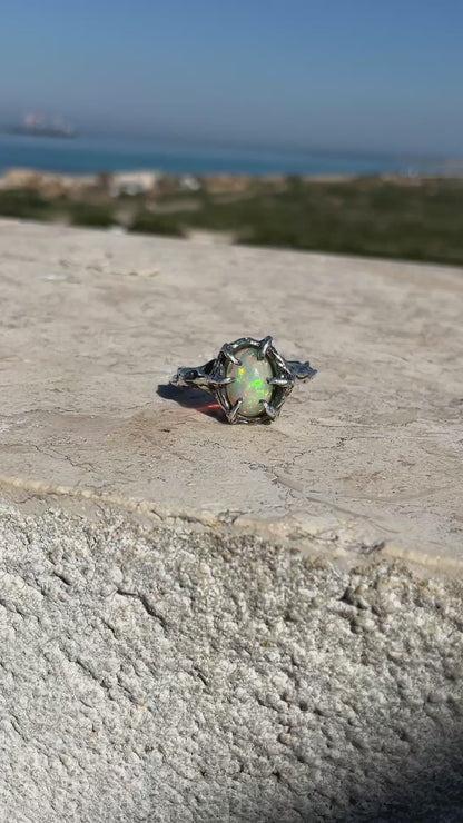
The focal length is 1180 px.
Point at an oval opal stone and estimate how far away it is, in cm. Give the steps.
Location: (249, 382)
Endpoints: (249, 346), (249, 416)
Size in the image = 416 - 346 = 70 px
True size ~ 1.0 cm
Depth = focal length * true size / size in the image = 1180 * 1.0 / 70 = 16.9 cm
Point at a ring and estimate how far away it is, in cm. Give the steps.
Location: (247, 379)
Endpoints: (170, 379), (314, 376)
Size in the image = sqrt((314 - 170)**2 + (379 - 376)**2) = 144 px
True size ~ 2.1 cm
Depth = focal length * true size / size in the image = 1180 * 2.1 / 144 = 17.2 cm
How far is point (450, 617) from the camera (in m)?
0.142
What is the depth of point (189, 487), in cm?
15.3
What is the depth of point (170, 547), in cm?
14.8
